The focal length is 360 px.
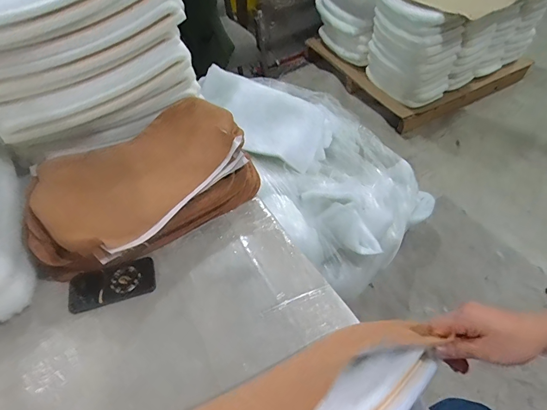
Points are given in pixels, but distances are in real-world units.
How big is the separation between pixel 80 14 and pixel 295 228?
2.613ft

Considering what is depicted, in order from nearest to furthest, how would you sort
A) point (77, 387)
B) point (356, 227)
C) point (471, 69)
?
point (77, 387)
point (356, 227)
point (471, 69)

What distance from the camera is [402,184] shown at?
1.48 m

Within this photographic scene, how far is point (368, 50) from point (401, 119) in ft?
1.36

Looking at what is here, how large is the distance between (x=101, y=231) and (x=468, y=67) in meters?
1.89

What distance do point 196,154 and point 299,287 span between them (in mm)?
366

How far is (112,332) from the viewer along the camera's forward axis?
667 mm

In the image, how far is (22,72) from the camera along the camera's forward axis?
73.2cm

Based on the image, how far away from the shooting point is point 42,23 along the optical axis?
0.69 metres

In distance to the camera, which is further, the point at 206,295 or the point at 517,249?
the point at 517,249

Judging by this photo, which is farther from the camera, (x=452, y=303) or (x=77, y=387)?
(x=452, y=303)

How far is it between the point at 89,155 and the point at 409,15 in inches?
57.12

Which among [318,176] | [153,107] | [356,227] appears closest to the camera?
[153,107]

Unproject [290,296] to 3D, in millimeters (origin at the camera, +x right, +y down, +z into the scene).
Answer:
(34, 180, 715)

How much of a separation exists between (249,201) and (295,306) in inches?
10.82

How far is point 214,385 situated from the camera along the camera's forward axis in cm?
62.1

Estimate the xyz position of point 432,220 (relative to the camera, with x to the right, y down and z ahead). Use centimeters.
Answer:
(67.8, 6.6, 155.6)

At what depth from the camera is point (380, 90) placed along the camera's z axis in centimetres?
202.3

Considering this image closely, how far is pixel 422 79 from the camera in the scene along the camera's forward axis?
1.82 m

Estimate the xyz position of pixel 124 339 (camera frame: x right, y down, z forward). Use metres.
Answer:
(-0.268, 0.242, 0.657)

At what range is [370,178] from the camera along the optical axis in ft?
4.69

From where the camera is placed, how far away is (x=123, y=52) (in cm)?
82.9

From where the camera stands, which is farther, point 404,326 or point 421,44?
point 421,44
